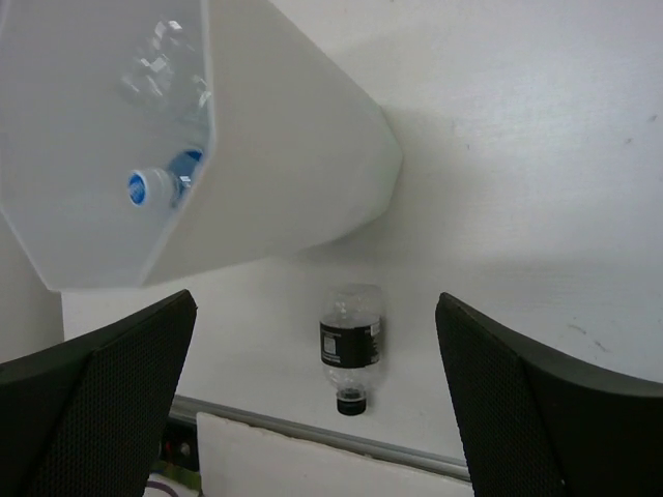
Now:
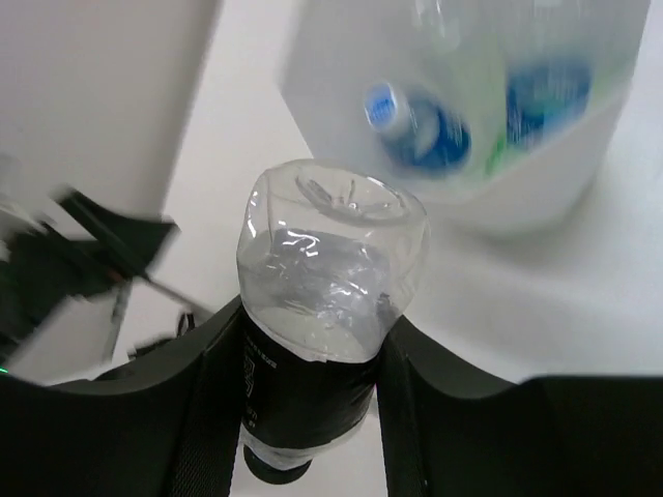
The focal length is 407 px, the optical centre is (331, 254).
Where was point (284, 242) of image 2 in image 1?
moved
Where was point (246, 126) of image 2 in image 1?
hidden
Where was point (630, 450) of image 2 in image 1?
on the gripper
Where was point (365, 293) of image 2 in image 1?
moved
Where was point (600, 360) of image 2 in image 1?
hidden
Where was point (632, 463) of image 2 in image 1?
on the gripper
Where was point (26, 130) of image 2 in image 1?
out of view
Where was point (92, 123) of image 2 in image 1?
out of view
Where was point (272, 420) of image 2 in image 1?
moved
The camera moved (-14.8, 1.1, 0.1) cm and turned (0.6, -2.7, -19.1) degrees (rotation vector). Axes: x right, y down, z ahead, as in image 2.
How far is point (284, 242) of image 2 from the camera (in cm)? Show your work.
Match in image 1: it moved, so can't triangulate
Depth ≈ 11.7 cm
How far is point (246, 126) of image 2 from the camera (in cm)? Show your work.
Match in image 1: hidden, so can't triangulate
Depth ≈ 70.9 cm
